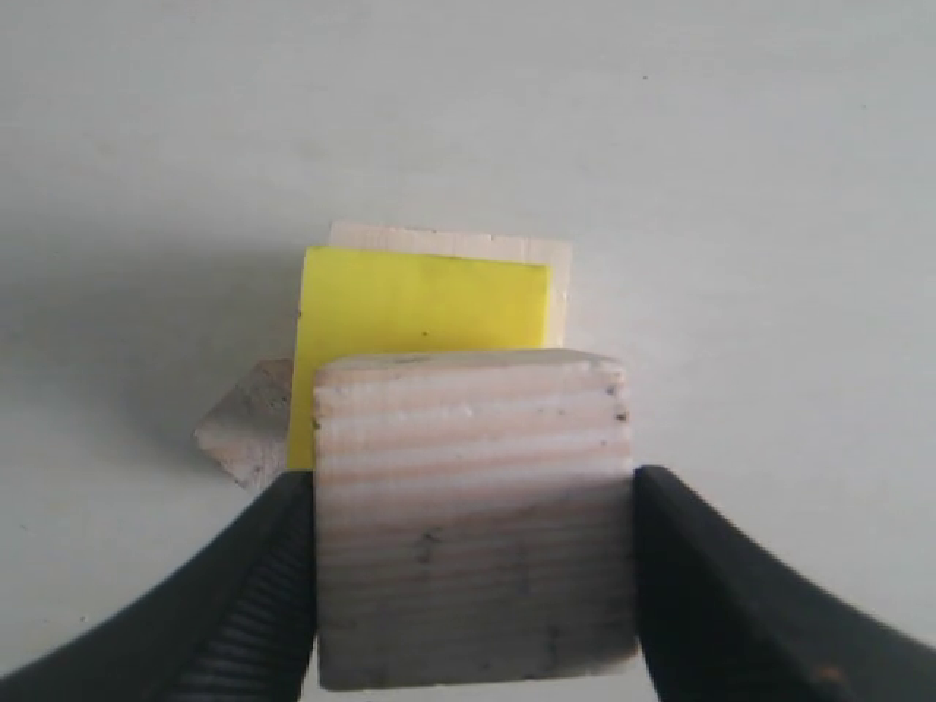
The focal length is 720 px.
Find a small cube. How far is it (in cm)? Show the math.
Position in the image: (508, 442)
Endpoints: (316, 524), (631, 513)
Span in pixels = √((631 - 316)² + (524 - 513)²) = 315 px
Real span ≈ 4.7 cm
Depth = focal length × real span / span in pixels = 720 × 4.7 / 315 = 10.7 cm
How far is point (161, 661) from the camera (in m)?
0.068
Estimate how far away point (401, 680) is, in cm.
6.3
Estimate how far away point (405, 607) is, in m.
0.078
